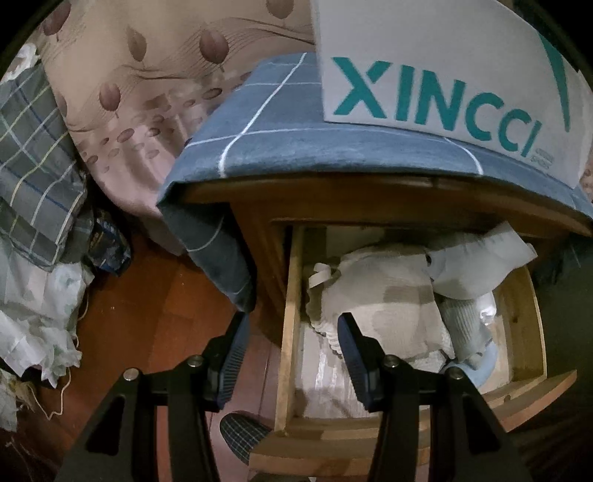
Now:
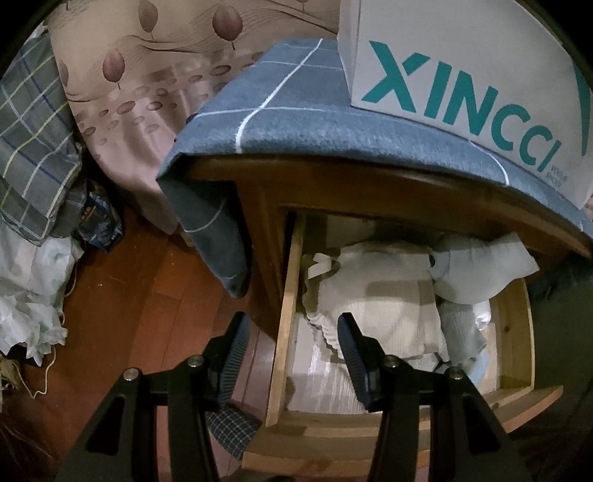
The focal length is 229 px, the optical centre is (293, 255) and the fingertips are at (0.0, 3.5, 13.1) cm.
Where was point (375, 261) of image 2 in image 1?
[373, 266]
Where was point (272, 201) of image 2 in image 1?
[265, 217]
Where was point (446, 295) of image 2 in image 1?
[445, 292]
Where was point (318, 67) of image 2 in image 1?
[299, 84]
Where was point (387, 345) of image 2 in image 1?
[389, 346]
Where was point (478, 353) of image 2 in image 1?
[485, 347]
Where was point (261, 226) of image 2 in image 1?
[258, 241]
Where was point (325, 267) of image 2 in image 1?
[325, 275]
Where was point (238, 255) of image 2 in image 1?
[241, 270]
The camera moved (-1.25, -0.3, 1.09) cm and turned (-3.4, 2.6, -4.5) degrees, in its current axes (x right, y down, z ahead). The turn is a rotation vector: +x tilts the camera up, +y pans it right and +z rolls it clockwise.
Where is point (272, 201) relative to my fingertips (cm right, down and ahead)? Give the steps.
In image 1: (265, 217)
Lens distortion: small
Corrected for the turn = (265, 217) rotated by (3.4, -2.6, 4.5) degrees = (258, 200)
Shift in x = 258 − 272 = -14 px
Pixels from centre = 258 − 293 = -35 px
Depth = (focal length × move right − pixels from centre × move ahead) ÷ shift = (229 × (-1.25) − (-35) × 1.09) ÷ (-14) = (-286.25 − (-38.15)) ÷ (-14) = -248.1 ÷ (-14) = 17.7 cm
Right of the camera = (x − centre x) × depth ÷ focal length = (272 − 293) × 17.7 ÷ 229 = -1.6 cm
Down from the camera = (y − centre y) × depth ÷ focal length = (201 − 255) × 17.7 ÷ 229 = -4.2 cm
From the fingertips = (right, down, depth) − fingertips = (-1.6, -4.2, 17.7) − (0.0, 3.5, 13.1) = (-1.6, -7.7, 4.6) cm
Would closing now pinch that exact spot? no
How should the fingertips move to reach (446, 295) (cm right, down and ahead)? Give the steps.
In image 1: (445, 292)
Lens distortion: too large to triangulate
Estimated depth ≈ 20.1 cm
Right of the camera ≈ 16.3 cm
Down from the camera ≈ 4.2 cm
From the fingertips = (right, down, depth) − fingertips = (16.3, 4.2, 20.1) − (0.0, 3.5, 13.1) = (16.3, 0.7, 7.0) cm
Would closing now pinch that exact spot? no
